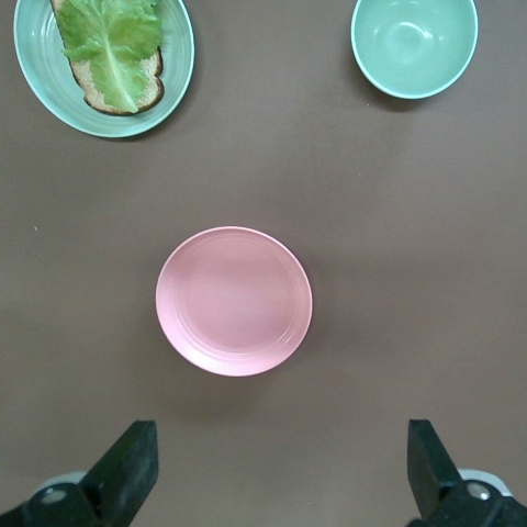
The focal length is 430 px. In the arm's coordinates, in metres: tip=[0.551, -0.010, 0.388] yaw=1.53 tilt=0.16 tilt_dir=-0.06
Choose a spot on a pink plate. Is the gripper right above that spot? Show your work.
Pink plate: at (233, 290)
Spot straight below the gripper: (303, 241)
Error right in the image ≈ -0.093 m
Error up in the image ≈ -0.063 m
Image right, in the arm's axes = (cos(yaw), sin(yaw)) = (cos(1.53), sin(1.53)) = (0.041, 0.999)
Image up, in the arm's axes = (-sin(yaw), cos(yaw)) = (-0.999, 0.041)
Move = error right × image right + error up × image up = -0.093 × (0.041, 0.999) + (-0.063) × (-0.999, 0.041) = (0.059, -0.095) m
New position = tip + move = (0.551, -0.010) + (0.059, -0.095) = (0.610, -0.105) m
Length of the move = √(0.059² + (-0.095)²) = 0.112 m
Lined up (within 0.02 m)? 0.112 ≥ 0.02, so no
